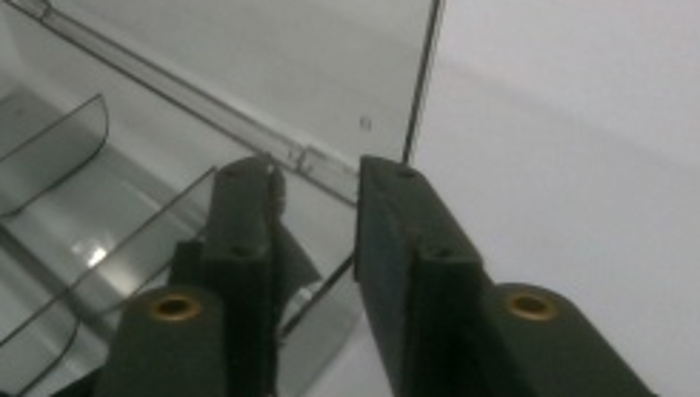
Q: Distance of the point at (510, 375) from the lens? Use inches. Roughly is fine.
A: 3 inches
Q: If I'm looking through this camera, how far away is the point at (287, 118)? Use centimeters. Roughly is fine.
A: 18 centimeters
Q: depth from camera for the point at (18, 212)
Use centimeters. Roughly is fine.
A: 21 centimeters
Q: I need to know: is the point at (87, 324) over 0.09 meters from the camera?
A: yes
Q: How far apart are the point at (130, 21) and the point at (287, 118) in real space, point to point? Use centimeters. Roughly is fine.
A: 7 centimeters
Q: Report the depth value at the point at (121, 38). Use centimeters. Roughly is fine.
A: 21 centimeters
